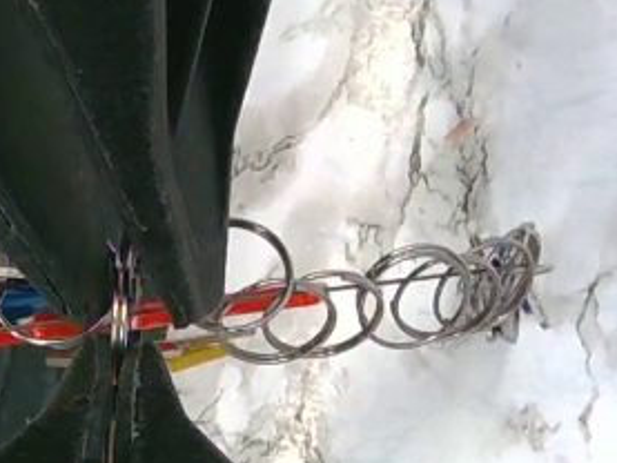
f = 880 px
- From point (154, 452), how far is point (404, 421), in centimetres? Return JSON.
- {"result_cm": 24.6}
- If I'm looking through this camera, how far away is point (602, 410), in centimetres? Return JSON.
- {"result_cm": 31.2}
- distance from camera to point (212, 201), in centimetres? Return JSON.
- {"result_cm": 13.3}
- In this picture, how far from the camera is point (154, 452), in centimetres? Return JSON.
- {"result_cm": 9.3}
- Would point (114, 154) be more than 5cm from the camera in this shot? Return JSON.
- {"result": true}
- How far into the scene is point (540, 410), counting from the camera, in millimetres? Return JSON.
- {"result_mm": 317}
